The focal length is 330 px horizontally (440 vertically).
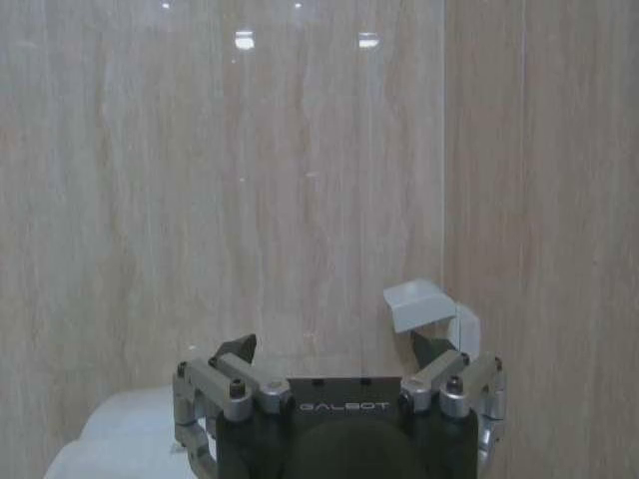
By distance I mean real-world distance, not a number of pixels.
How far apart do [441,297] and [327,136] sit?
32.2cm

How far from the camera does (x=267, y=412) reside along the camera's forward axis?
0.134 metres

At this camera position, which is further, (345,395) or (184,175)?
(184,175)

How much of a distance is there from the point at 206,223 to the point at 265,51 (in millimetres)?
282

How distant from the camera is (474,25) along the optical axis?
54.3cm

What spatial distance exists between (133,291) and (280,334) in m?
0.307

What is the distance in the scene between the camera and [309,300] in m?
0.688

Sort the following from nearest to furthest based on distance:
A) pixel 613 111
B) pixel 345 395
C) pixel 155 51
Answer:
pixel 345 395
pixel 613 111
pixel 155 51

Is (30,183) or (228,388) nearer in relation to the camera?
(228,388)

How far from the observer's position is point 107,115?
637mm

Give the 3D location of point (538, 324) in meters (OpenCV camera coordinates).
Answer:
(0.277, 0.079, 0.411)

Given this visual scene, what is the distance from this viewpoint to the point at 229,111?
2.131 feet

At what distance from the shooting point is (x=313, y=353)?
2.283ft

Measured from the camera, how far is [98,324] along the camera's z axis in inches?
26.18

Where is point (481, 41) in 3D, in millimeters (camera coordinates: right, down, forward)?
(260, -243, 524)

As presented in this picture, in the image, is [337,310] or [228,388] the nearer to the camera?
[228,388]

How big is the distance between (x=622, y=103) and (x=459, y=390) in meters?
0.308

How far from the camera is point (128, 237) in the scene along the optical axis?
658 mm

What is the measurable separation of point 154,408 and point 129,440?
0.076 metres

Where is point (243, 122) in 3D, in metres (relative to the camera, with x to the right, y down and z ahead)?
(-0.156, -0.181, 0.653)

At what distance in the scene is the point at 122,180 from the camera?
0.649 m

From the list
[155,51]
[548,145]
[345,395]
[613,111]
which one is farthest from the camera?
[155,51]

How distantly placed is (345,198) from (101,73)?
1.672 ft
